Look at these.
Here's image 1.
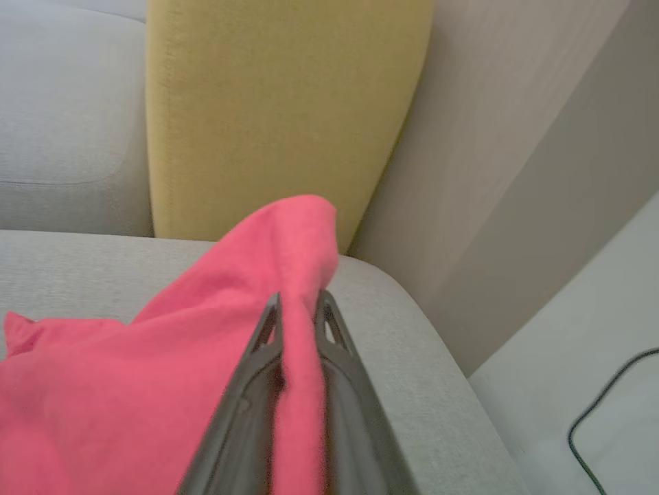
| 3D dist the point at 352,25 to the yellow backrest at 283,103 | 98 mm. |
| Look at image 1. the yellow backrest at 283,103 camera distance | 372 mm. |
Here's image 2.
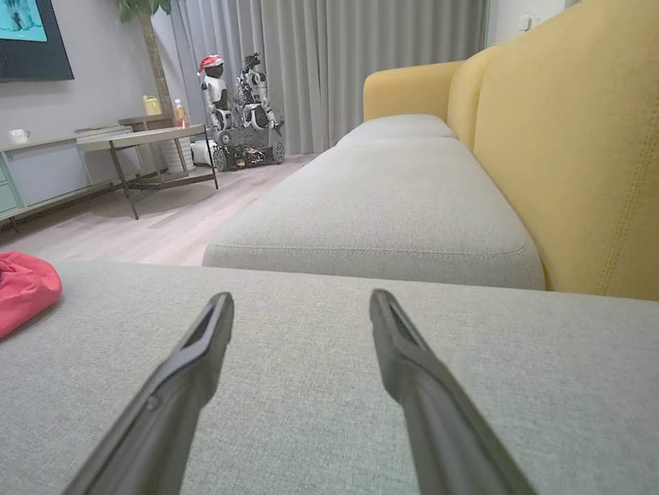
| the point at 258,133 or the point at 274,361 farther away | The point at 258,133. |
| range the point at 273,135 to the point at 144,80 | 1275 mm. |
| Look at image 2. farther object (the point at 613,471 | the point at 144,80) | The point at 144,80. |
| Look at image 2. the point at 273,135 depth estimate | 3371 mm. |
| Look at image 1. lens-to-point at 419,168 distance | 446 mm. |
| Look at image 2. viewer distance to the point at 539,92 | 643 mm. |
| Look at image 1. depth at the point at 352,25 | 350 mm. |
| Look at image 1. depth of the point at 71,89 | 555 mm. |
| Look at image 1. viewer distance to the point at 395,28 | 367 mm. |
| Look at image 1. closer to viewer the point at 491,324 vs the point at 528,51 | The point at 528,51. |
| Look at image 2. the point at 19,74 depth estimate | 1993 mm. |
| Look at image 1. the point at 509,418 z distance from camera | 558 mm. |
